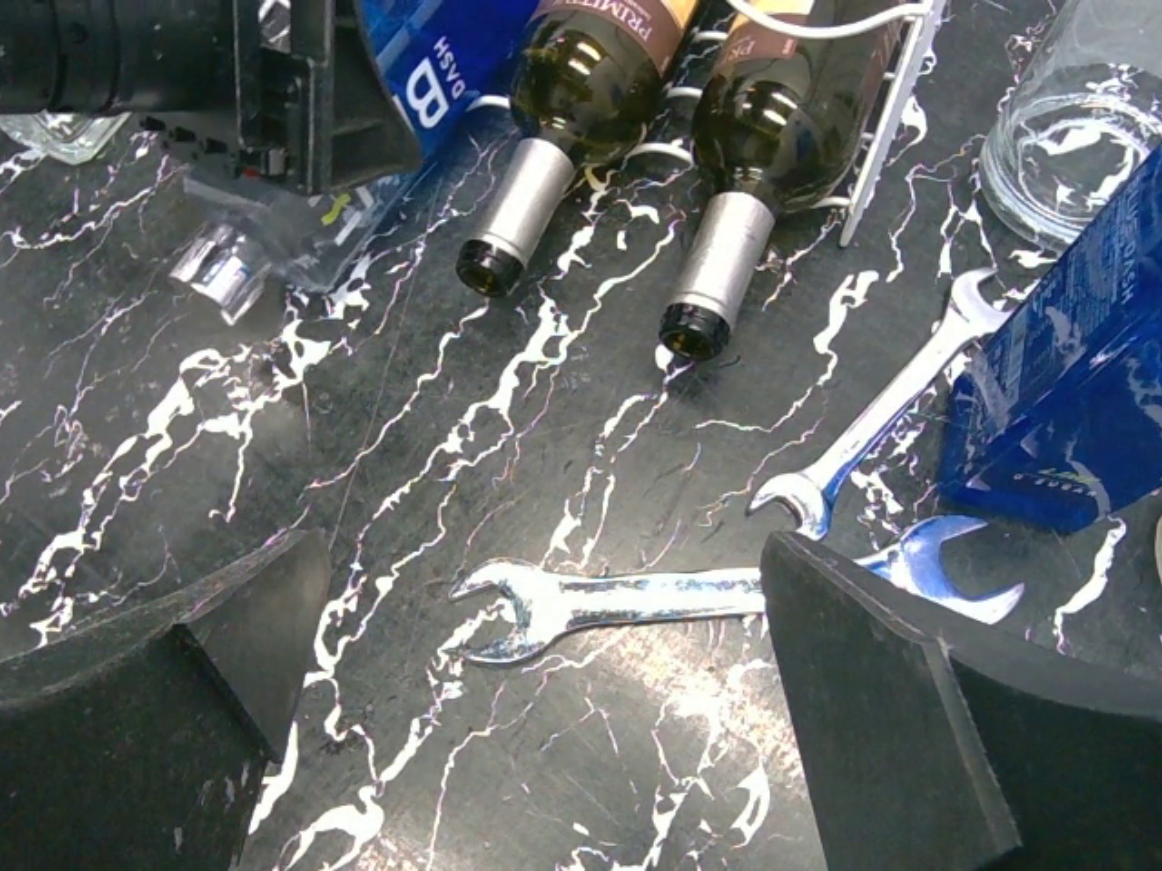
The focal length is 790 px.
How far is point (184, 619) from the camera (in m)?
0.10
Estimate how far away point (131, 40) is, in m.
0.25
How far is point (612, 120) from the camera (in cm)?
35.6
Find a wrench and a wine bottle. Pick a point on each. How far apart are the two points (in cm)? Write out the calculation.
Wrench: at (805, 489), depth ≈ 33.4 cm
Wine bottle: at (790, 95), depth ≈ 32.9 cm
Offset across the image ≈ 16.6 cm
Depth offset = 33.4 − 32.9 = 0.5 cm
Total distance = √(offset across the image² + depth offset²) = √(16.6² + 0.5²) = 16.6 cm
